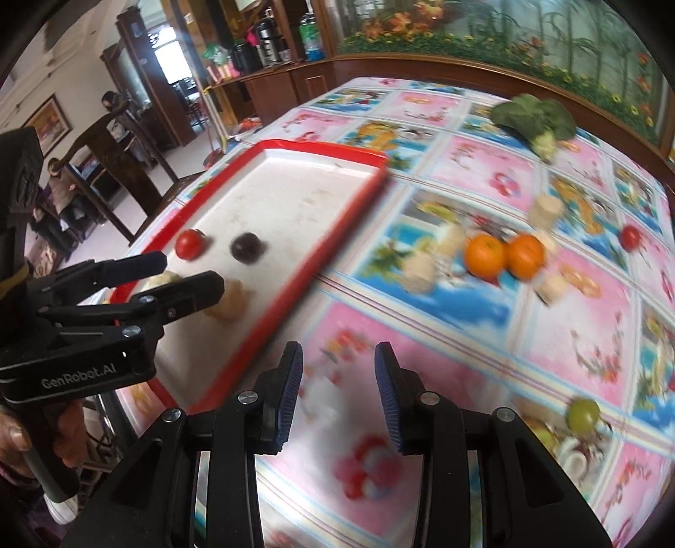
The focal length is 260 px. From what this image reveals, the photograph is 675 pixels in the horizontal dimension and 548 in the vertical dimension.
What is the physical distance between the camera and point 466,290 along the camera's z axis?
0.573 feet

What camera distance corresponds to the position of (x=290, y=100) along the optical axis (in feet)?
3.99

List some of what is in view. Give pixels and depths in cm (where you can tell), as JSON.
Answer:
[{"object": "dark plum", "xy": [246, 248], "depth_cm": 21.1}, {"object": "red-rimmed white tray", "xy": [321, 249], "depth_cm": 18.6}, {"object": "small tomato", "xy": [630, 236]}, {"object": "red tomato", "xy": [189, 243], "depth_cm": 23.0}, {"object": "green grape", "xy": [583, 414]}]

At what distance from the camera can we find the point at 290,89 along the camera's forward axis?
113.8 cm

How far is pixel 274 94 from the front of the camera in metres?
1.21

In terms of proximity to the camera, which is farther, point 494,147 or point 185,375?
point 494,147

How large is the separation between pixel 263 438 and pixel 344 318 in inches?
4.89

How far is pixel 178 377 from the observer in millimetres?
175

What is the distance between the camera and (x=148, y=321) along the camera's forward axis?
0.251ft

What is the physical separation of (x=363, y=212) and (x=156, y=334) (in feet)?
0.67

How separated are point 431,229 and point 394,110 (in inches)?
11.62

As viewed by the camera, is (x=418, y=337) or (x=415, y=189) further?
(x=415, y=189)

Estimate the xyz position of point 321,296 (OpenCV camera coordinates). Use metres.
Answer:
(-0.010, 0.012, 0.196)

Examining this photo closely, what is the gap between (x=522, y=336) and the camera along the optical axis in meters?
0.14

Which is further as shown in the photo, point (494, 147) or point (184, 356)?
point (494, 147)

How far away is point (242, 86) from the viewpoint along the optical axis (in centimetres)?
153.8

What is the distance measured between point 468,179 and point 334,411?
0.26 meters

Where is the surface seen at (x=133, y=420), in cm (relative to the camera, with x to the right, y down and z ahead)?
(-18.6, 12.8, 15.7)
